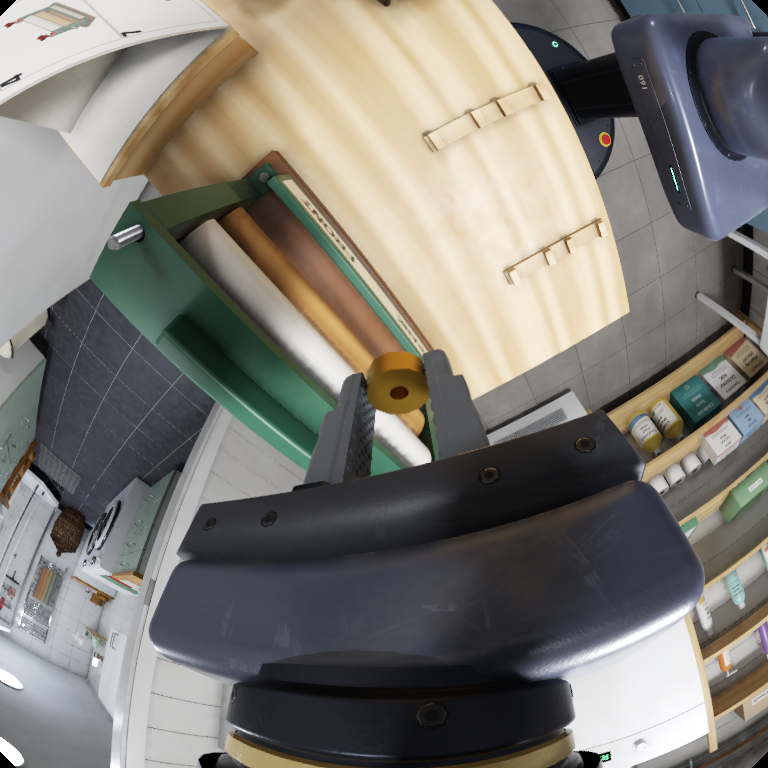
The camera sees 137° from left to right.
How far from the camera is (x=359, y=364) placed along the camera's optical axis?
0.967ft

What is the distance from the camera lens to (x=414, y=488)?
0.063m

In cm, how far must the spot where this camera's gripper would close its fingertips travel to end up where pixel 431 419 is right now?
23.1

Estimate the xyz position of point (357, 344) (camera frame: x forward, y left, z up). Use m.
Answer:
(0.297, 0.025, 0.037)

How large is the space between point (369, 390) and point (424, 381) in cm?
2.5

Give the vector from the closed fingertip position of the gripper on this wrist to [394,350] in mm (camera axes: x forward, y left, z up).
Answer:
(242, -6, 40)

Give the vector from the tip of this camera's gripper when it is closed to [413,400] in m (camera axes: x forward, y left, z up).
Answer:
(-0.006, -0.007, -0.010)

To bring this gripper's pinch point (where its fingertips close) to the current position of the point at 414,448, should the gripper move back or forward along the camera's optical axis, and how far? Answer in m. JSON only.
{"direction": "forward", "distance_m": 0.142}

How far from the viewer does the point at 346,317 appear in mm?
368

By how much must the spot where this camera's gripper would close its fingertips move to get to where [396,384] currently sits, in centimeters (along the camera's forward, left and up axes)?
(-1.4, 0.2, -0.2)

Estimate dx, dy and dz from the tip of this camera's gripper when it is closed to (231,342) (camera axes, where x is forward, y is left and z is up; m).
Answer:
(0.011, 0.094, 0.021)

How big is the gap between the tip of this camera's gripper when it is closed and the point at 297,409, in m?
0.078

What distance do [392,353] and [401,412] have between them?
1.19 inches

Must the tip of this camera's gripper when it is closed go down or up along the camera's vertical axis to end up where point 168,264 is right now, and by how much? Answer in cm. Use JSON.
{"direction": "up", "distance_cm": 6.1}

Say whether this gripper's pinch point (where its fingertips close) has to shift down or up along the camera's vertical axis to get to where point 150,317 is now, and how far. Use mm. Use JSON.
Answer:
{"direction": "up", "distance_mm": 37}

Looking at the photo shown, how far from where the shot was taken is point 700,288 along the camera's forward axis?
1.107 metres

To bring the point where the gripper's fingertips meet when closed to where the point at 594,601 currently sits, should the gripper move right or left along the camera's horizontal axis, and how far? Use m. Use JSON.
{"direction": "right", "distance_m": 0.021}

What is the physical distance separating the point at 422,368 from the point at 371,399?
0.027 m

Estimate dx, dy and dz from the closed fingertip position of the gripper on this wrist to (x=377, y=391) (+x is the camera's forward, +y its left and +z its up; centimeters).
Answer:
(-1.2, 1.0, -0.6)

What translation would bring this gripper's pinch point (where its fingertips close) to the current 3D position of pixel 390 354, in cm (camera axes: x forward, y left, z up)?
(-1.3, 0.4, 1.1)
